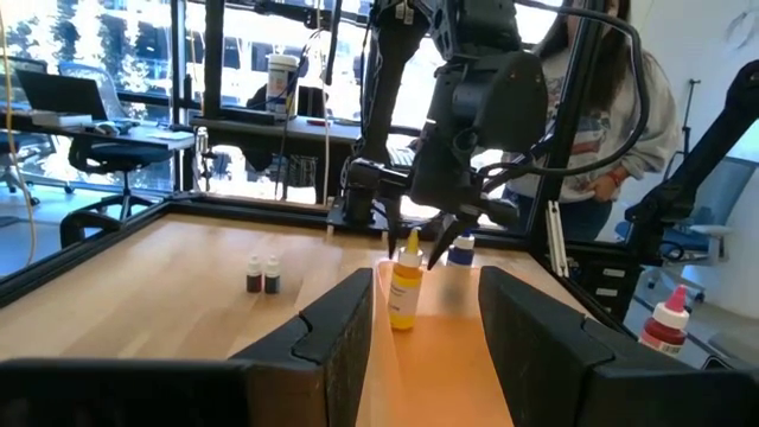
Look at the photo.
Assuming the lens faces north, is the yellow bottle @ [407, 268] east or west of the red-capped bottle @ [662, 336]?
=> west
Swiping on a touchscreen showing this image from the yellow bottle @ [407, 268] straight over to the red-capped bottle @ [662, 336], would the swipe go left or right?
=> right
If the picture were mirrored top-to-bottom, would the yellow bottle @ [407, 268] then sit nearer the bottom edge than the red-capped bottle @ [662, 336]?
=> yes
